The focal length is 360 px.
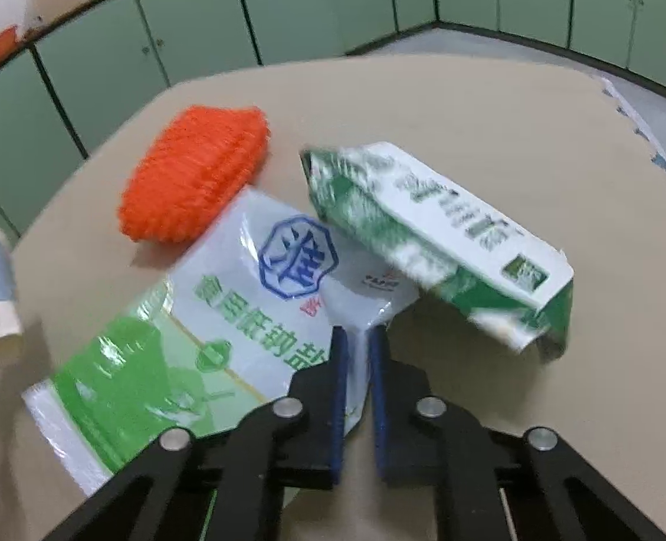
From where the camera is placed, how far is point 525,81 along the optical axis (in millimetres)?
258

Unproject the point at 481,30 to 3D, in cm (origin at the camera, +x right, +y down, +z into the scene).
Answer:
(90.8, -149.1, 174.6)

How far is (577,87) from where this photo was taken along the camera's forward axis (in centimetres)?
23.8

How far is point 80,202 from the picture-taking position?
28.0 cm

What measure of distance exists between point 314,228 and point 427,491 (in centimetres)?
12.1

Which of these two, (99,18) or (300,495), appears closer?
(300,495)

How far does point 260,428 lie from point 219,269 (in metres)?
0.11

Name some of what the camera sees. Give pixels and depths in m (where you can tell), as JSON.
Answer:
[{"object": "orange mesh net", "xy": [197, 171]}, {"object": "green-and-white carton", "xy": [439, 242], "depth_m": 0.114}, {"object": "green-and-white plastic salt bag", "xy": [215, 312], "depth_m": 0.156}, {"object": "table", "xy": [563, 130], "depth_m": 0.204}]

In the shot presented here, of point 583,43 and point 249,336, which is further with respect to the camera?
point 583,43

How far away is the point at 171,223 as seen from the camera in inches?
7.14

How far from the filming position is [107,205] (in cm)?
26.2

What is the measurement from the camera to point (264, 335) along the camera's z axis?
0.476ft

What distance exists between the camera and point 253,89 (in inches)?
13.61

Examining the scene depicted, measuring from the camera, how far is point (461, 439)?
0.07 metres

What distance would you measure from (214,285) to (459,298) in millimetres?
113

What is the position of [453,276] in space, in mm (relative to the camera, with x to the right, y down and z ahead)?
(36, 2, 104)

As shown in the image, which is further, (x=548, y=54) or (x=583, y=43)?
(x=548, y=54)

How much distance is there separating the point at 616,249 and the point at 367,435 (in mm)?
147
